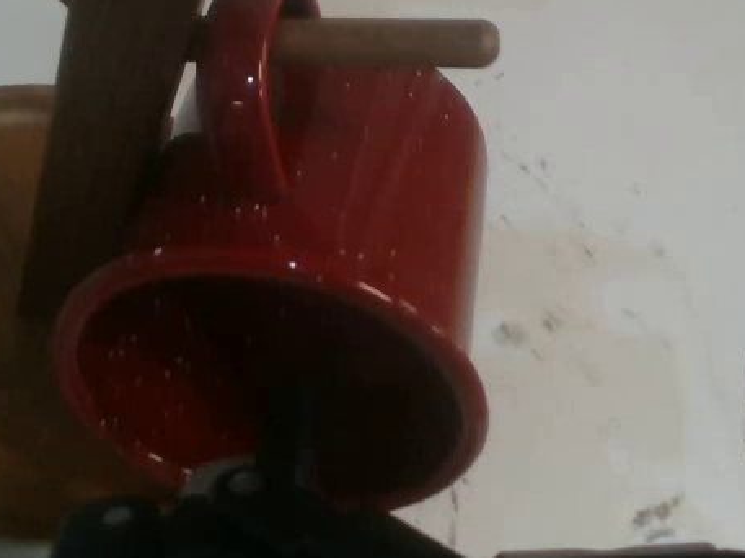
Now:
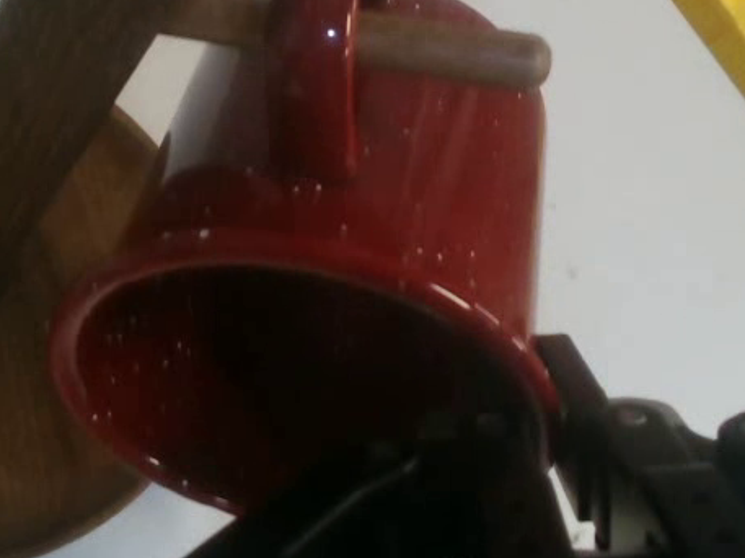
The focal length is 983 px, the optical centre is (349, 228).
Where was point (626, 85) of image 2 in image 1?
[710, 67]
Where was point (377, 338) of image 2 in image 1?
hidden
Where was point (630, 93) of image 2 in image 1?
[714, 75]
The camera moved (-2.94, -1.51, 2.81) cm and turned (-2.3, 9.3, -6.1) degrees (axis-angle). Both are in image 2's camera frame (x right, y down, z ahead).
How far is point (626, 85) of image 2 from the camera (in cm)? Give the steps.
Match in image 1: (710, 67)
Lens distortion: small
Without the rotation = (710, 67) rotated by (2.3, -9.3, 6.1) degrees = (556, 64)
Disparity in x = 556 − 626 = -70 px
Pixels from centre = 556 − 349 = 207 px
Depth = (focal length × move right − pixels from centre × move ahead) / disparity = (983 × (-2.94) − 207 × 2.81) / (-70) = (-2890.02 − 581.67) / (-70) = -3471.69 / (-70) = 49.6 cm
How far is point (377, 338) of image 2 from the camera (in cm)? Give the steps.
Match in image 1: hidden, so can't triangulate
Depth by eye ≈ 21.9 cm
